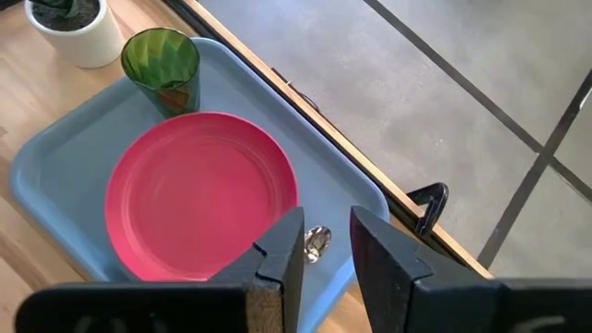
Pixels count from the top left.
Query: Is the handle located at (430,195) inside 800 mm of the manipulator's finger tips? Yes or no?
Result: Yes
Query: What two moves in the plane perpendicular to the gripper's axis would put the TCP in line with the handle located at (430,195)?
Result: 204 mm right / 163 mm down
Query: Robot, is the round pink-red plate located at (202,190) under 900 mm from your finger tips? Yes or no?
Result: Yes
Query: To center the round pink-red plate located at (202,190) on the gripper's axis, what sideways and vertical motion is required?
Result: 153 mm left / 128 mm down
